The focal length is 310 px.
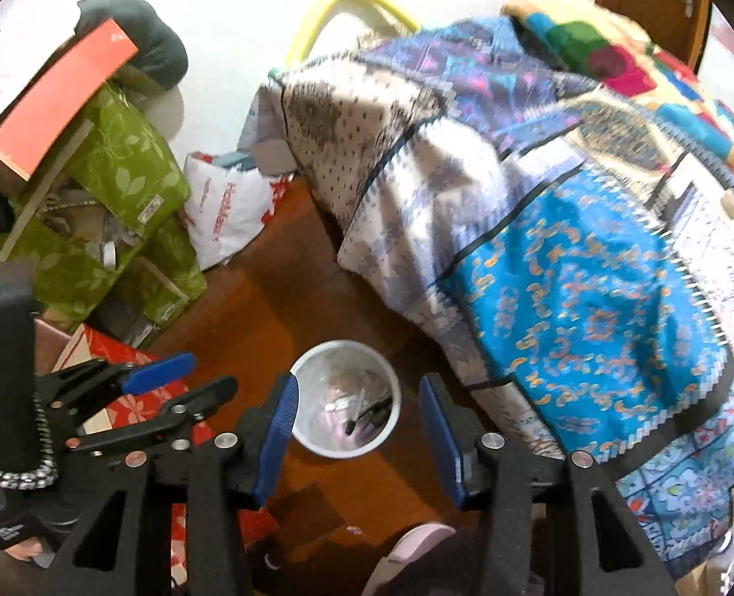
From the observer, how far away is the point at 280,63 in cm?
75.5

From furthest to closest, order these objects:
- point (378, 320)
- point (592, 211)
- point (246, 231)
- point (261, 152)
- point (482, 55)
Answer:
1. point (246, 231)
2. point (378, 320)
3. point (261, 152)
4. point (482, 55)
5. point (592, 211)

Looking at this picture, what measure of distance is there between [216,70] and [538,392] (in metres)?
1.030

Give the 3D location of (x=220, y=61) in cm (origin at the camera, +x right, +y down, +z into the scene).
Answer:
(-41.2, -69.2, 63.2)

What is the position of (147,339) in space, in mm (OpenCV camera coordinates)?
(-636, 118, 735)

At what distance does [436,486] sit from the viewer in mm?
522

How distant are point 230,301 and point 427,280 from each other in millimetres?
623

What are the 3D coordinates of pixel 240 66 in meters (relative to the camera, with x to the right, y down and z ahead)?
(-0.368, -0.698, 0.683)

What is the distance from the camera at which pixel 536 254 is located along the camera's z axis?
227 mm

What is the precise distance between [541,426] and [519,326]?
0.099 meters

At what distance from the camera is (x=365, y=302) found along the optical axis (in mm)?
701

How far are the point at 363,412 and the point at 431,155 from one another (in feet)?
1.592

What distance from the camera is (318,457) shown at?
57.7cm

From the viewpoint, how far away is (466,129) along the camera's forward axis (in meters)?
0.232

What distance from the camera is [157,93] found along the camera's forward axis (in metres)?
0.558

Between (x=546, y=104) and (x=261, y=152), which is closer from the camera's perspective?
(x=546, y=104)

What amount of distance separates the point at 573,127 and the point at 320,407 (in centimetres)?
61.0

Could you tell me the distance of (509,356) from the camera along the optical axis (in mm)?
240

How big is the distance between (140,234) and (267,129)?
0.984 ft

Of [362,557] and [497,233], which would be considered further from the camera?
[362,557]

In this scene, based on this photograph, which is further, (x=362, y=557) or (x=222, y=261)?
(x=222, y=261)

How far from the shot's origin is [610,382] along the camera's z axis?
0.653 feet

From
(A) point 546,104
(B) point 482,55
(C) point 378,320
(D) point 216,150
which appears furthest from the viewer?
(D) point 216,150
